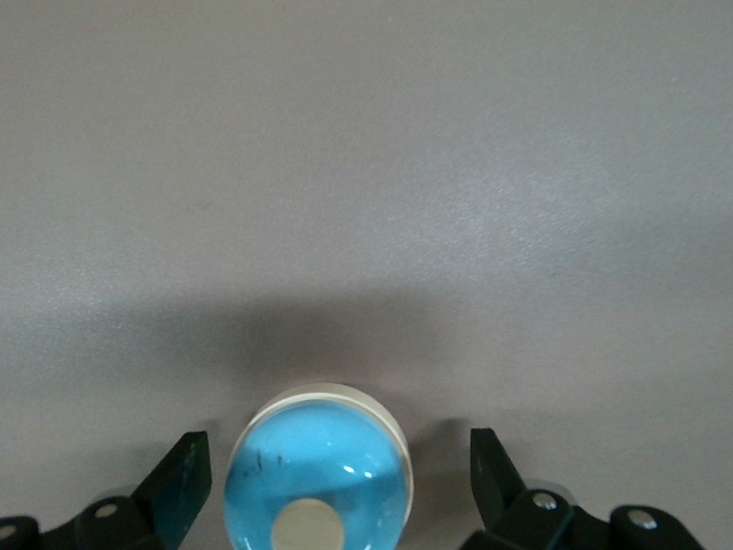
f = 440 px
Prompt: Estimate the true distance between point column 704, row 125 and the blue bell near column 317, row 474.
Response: 178 millimetres

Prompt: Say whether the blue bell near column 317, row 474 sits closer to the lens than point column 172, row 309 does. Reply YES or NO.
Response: YES

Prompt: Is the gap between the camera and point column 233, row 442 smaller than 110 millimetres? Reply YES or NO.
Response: NO

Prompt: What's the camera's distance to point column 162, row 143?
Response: 164 millimetres

